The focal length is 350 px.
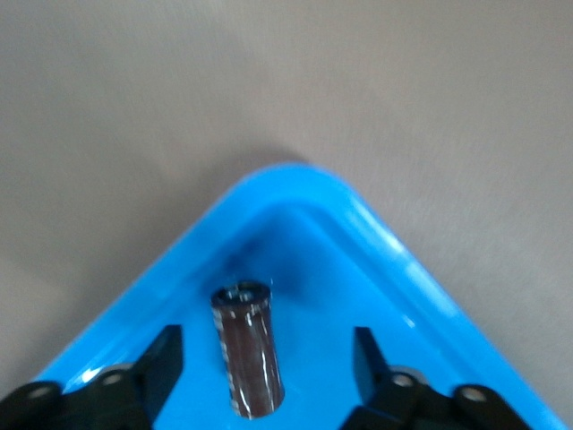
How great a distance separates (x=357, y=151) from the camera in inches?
6.69

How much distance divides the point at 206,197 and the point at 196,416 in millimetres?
130

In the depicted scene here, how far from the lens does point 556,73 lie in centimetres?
16.2

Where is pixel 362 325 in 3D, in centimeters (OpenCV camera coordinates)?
(4.0, 5.8, 18.9)

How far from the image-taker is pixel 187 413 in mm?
202

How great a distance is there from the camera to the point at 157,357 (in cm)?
12.6

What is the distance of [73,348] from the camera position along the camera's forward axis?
0.513 feet

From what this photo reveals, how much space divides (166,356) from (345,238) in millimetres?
88

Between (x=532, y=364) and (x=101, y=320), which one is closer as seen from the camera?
(x=101, y=320)

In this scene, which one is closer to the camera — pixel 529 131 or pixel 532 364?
pixel 529 131

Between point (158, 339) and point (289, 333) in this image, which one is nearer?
point (158, 339)

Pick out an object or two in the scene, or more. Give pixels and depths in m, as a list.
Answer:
- electrolytic capacitor (246, 349): 0.160 m

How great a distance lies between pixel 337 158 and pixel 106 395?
0.132 m

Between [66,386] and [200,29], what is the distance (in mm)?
176

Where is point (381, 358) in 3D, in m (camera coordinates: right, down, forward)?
(0.033, 0.050, 0.125)

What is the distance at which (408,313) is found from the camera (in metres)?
0.177

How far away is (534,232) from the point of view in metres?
0.180

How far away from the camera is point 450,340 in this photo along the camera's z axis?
0.160 metres
